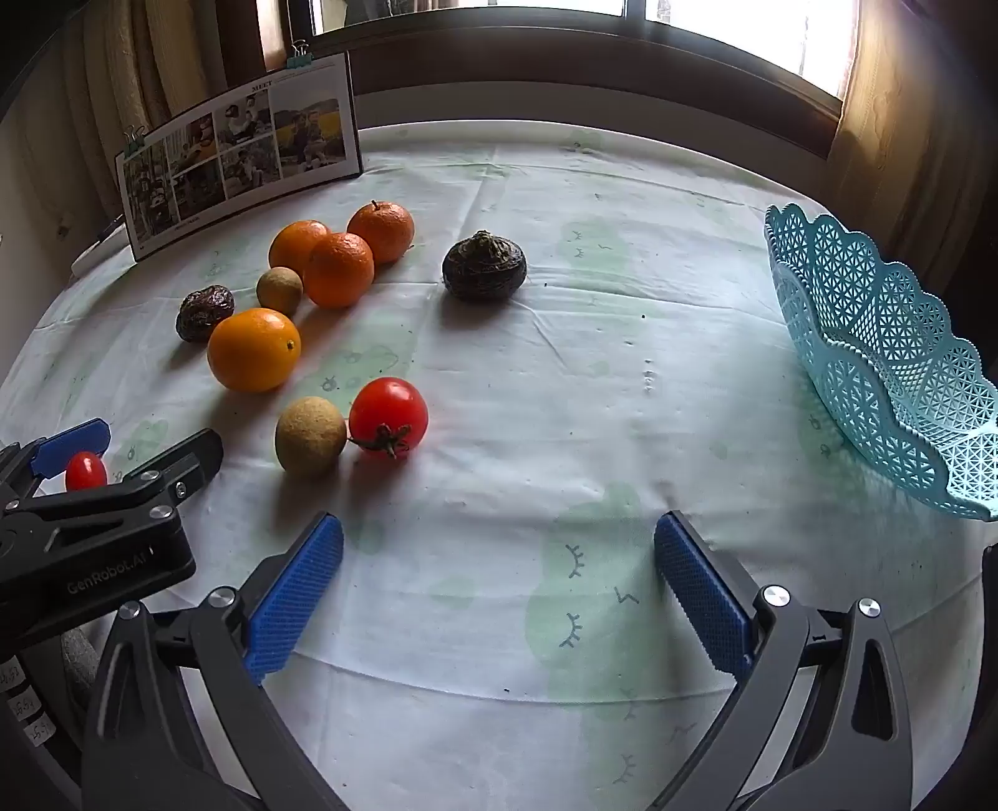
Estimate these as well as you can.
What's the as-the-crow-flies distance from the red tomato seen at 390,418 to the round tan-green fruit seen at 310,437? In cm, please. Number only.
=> 2.8
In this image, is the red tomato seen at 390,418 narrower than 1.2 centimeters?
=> nope
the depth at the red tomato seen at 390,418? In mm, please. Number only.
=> 116
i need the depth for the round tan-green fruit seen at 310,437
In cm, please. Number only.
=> 11.4
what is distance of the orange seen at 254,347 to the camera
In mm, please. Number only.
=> 129
